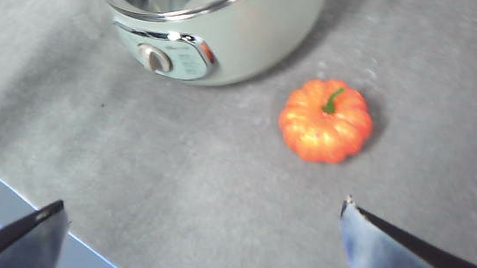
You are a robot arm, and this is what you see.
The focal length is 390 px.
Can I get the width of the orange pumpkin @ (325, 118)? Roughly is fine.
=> 8 cm
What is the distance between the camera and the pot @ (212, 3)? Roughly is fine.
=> 34 cm
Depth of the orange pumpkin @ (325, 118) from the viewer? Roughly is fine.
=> 36 cm
